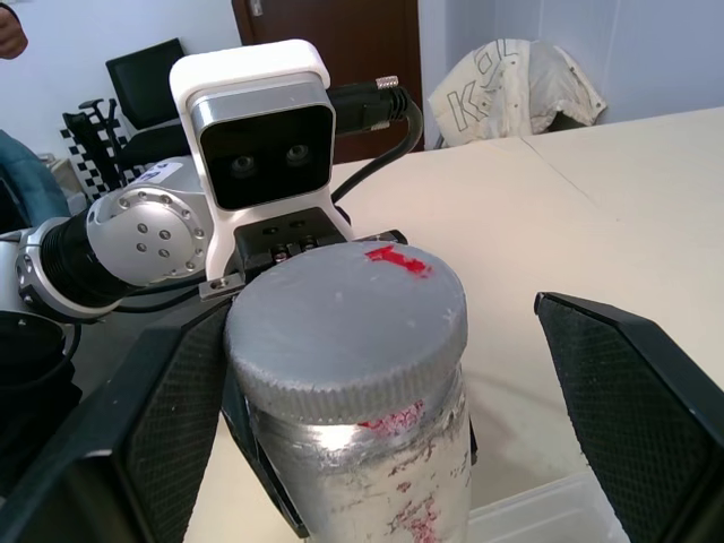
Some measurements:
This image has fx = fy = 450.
What's the distance to point 220,132 from the camera position? In m, please. Use a full sentence. -> Point 220,132 sits 0.129 m from the camera.
What's the distance to point 386,103 from the camera position? In m, please. Use a full sentence. -> Point 386,103 sits 0.167 m from the camera.
What's the distance to point 318,239 from the camera position? In m, please. Use a full sentence. -> Point 318,239 sits 0.159 m from the camera.
What's the distance to point 618,217 from the camera position? In m, please. Use a full sentence. -> Point 618,217 sits 0.480 m from the camera.
What's the distance to point 660,473 from the camera position? In m, please. Use a full sentence. -> Point 660,473 sits 0.063 m from the camera.
What's the distance to point 298,379 from the camera position? In m, please. Use a full sentence. -> Point 298,379 sits 0.073 m from the camera.
